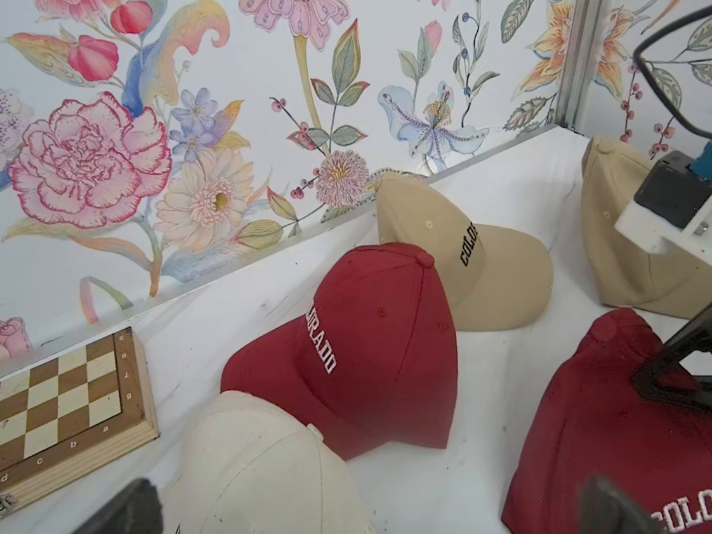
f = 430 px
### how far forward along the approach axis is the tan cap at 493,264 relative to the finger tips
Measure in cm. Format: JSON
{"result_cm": 37.2}

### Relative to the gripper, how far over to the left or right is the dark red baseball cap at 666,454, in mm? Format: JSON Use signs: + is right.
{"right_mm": 175}

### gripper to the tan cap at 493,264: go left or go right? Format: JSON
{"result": "right"}

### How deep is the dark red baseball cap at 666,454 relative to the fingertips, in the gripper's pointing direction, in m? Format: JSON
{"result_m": 0.114}

